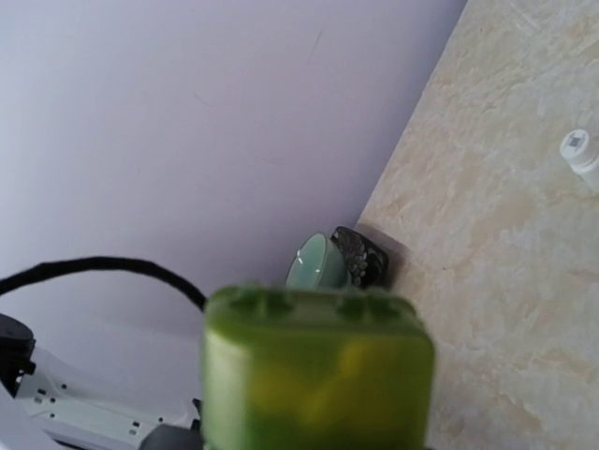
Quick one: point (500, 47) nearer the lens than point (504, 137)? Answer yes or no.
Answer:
No.
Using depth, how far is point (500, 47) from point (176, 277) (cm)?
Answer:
56.6
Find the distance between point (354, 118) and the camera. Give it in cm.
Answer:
75.2
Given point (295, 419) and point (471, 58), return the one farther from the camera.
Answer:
point (471, 58)
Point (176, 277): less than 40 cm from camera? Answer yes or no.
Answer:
No.
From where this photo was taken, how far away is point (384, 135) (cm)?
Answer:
77.0
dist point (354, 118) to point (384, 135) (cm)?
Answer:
5.9
